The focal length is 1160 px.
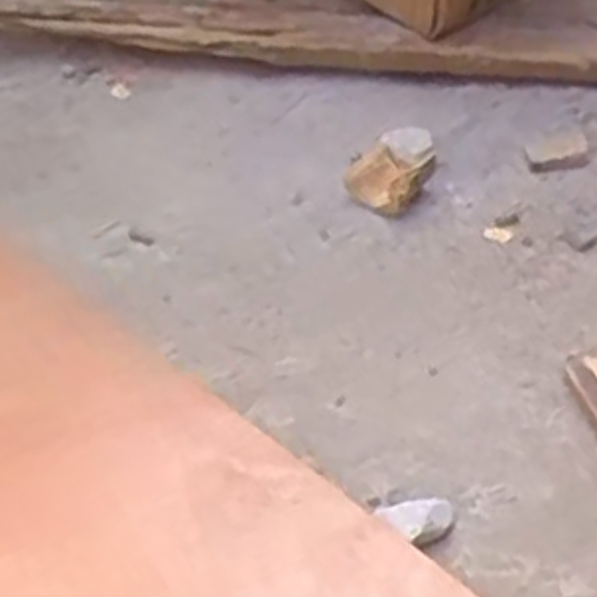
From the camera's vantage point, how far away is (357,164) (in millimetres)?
1060

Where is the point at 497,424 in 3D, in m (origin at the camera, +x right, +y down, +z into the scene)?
(0.142, 0.090, 0.817)

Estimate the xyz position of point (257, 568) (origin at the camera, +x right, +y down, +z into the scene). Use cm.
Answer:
(-2.5, 16.6, 70.3)

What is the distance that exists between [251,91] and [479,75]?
23.4 centimetres

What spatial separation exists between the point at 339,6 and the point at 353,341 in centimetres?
49.3

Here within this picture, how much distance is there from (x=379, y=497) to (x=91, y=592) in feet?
0.669

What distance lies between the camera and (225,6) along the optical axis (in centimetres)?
127.1

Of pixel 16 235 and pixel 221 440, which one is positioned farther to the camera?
pixel 16 235

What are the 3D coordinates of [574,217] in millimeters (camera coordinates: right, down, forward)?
(238, -69, 996)

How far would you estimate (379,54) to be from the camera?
3.921 feet

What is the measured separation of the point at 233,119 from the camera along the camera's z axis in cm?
118.1

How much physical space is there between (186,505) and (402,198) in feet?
1.306

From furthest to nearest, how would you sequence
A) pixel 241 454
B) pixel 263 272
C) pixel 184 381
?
pixel 263 272 > pixel 184 381 > pixel 241 454

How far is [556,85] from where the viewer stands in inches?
46.31

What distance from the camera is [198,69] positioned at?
1.254m

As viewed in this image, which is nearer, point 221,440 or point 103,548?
point 103,548

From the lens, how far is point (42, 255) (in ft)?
3.350

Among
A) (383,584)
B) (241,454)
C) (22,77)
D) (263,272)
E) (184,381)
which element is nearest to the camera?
(383,584)

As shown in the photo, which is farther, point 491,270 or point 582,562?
point 491,270

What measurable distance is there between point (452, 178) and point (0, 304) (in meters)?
0.414

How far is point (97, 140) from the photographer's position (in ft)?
3.897

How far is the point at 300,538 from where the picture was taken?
0.728m

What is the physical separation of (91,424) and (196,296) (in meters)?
0.193
